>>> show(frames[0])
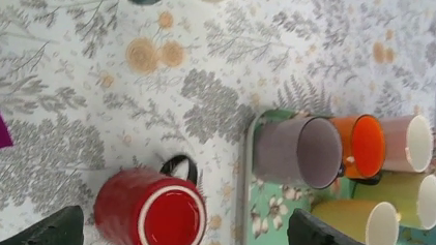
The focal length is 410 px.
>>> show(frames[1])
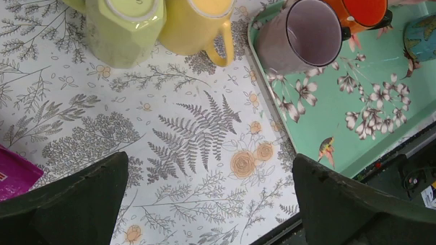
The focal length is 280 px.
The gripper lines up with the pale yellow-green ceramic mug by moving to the left.
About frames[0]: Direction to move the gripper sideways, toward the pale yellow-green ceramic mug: right.
